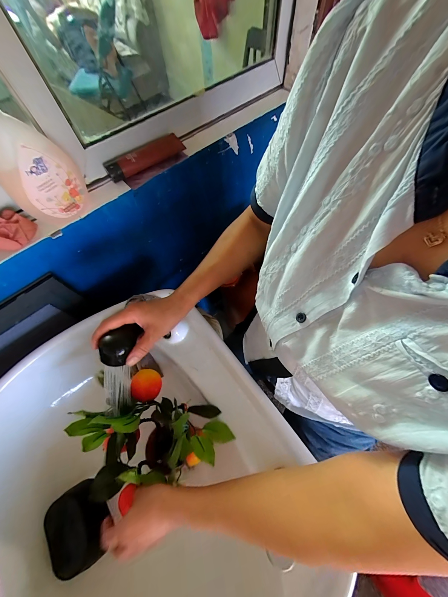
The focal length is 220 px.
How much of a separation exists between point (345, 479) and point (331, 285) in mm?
185

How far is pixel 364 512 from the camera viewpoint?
0.594 feet

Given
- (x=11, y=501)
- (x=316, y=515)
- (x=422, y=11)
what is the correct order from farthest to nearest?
(x=11, y=501) > (x=316, y=515) > (x=422, y=11)

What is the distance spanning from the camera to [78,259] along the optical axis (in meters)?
0.461

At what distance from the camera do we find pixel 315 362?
222 mm

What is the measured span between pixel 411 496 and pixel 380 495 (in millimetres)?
23

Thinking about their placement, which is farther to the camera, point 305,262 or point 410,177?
point 305,262

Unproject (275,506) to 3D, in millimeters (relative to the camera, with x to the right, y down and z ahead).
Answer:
(53, 213, 224)

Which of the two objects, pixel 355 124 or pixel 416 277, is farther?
pixel 355 124

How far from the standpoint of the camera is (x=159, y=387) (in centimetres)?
44.0

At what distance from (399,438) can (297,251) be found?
0.589ft

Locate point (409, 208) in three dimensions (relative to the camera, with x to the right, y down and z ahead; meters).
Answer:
(0.127, -0.062, 0.149)

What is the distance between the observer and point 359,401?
19.1cm

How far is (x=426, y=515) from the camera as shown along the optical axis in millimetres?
147

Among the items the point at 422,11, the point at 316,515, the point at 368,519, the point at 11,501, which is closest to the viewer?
the point at 422,11

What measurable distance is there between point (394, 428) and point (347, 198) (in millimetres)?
191

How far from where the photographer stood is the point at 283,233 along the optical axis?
24.3cm

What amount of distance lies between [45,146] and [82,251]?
18.5cm

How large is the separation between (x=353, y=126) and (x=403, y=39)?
0.047m

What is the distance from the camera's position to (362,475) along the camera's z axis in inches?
7.76

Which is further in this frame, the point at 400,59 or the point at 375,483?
the point at 375,483

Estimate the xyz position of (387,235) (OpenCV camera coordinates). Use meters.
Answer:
(0.117, -0.045, 0.156)

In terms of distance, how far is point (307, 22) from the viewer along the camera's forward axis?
0.466 metres
